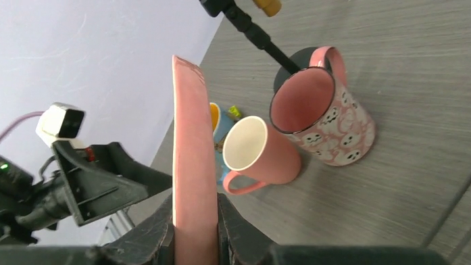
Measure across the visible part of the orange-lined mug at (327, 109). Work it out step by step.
Real size ≈ 13.4 cm
Endpoints: (292, 75), (368, 150)
Size in the image = √((368 − 292)² + (150 − 75)²) = 107 px
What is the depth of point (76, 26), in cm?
69.2
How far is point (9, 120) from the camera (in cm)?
68.0
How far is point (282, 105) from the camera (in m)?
0.36
